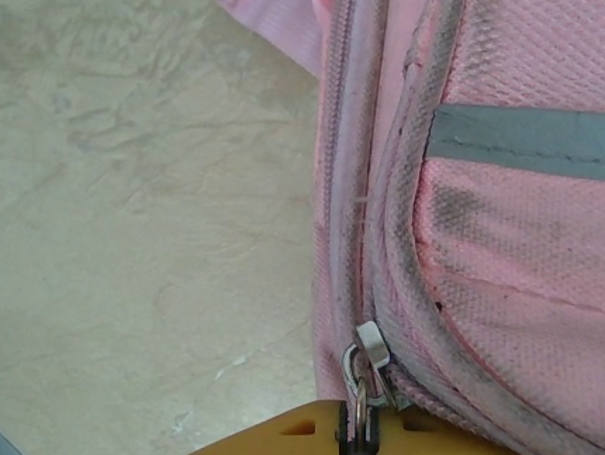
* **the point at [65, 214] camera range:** 26.2 cm
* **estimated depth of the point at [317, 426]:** 8.1 cm
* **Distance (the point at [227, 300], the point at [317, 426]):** 13.8 cm
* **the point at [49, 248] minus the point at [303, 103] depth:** 4.3 cm
